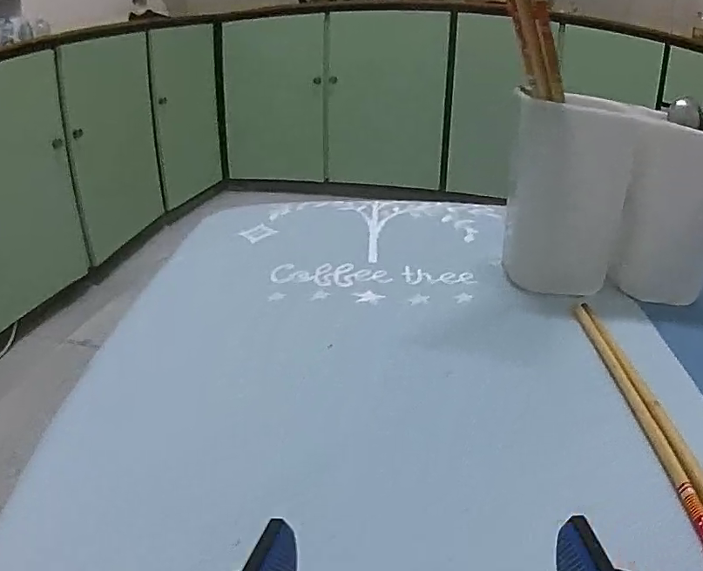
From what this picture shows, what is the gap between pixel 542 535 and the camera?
0.164 metres

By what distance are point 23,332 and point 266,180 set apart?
1.195 meters

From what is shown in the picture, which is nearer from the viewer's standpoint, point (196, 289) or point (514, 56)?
point (196, 289)

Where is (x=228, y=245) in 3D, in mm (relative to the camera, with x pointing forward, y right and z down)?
(397, -93, -32)

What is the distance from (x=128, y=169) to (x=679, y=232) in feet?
5.536

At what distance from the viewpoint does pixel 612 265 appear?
333mm

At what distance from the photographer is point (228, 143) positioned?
7.201 feet

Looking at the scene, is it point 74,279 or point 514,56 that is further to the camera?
point 514,56

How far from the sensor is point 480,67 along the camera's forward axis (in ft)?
5.684

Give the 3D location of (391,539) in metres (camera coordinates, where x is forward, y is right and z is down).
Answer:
(0.168, 0.012, 0.087)

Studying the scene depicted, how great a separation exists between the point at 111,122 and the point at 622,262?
1603 mm

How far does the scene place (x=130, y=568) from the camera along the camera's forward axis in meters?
0.158

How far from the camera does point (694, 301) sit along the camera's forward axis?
31.8 centimetres

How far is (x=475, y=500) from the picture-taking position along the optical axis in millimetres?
181

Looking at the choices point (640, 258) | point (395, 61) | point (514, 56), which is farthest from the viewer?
point (395, 61)

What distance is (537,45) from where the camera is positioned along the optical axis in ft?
0.808

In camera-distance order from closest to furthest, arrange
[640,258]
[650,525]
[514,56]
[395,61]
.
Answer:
[650,525] → [640,258] → [514,56] → [395,61]

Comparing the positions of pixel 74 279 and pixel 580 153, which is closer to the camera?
pixel 580 153

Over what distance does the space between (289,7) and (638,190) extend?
1.916m

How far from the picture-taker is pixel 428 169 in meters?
1.978

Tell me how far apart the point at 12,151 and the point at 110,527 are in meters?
1.364

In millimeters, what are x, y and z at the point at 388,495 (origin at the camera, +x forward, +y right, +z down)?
(186, 13, 77)

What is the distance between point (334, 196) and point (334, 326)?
1.896 meters
